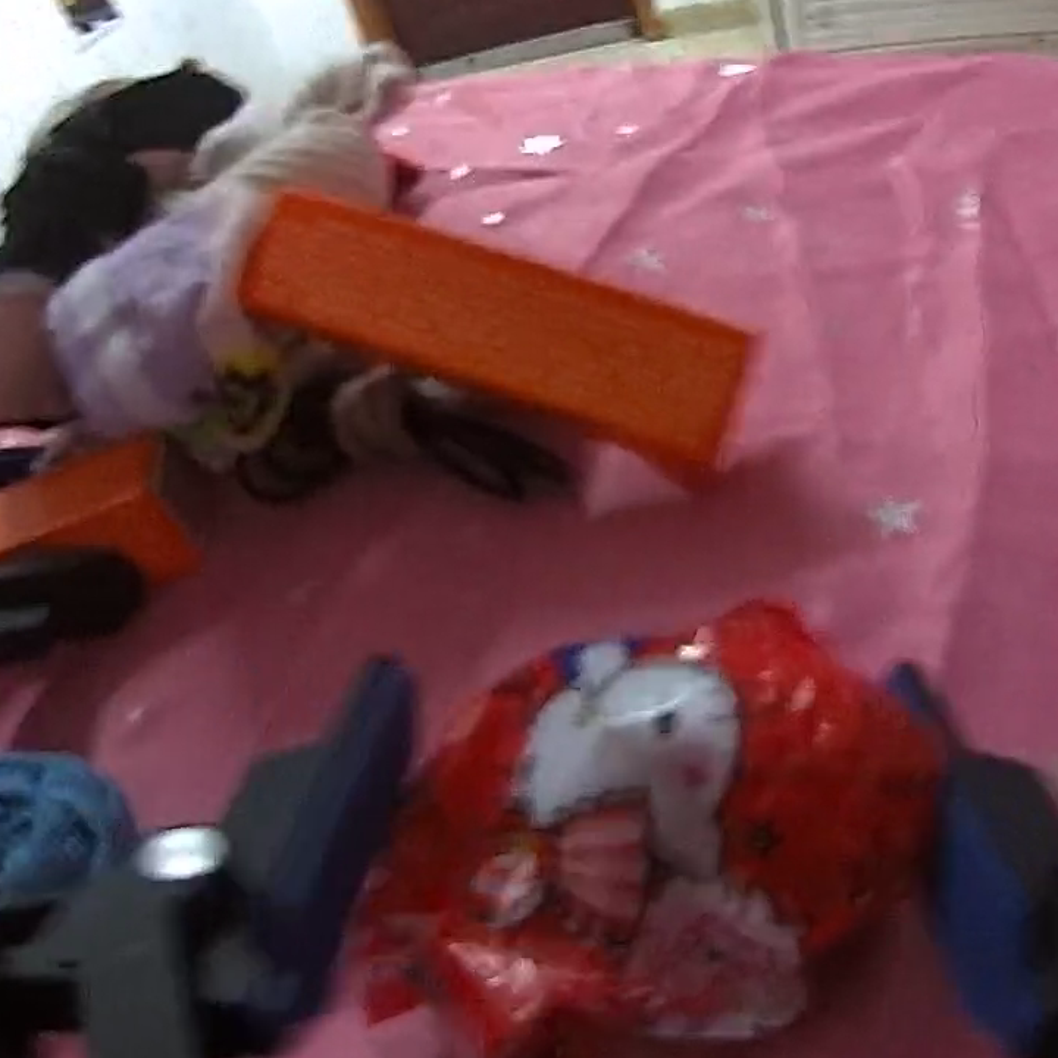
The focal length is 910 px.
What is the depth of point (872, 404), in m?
0.172
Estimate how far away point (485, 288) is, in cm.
15.0
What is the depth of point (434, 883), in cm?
9.5
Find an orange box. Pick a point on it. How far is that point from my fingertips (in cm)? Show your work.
Where the fingertips would meet: pixel (651, 713), depth ≈ 12.9 cm
Orange box: pixel (647, 375), depth ≈ 14.8 cm
Forward = object depth - fingertip depth = 14.8 - 12.9 = 1.9 cm
Right of the fingertips ≈ -0.1 cm
Down from the fingertips ≈ -5.1 cm
Total distance = √(forward² + right² + down²) = √(1.9² + (-0.1)² + (-5.1)²) = 5.4 cm
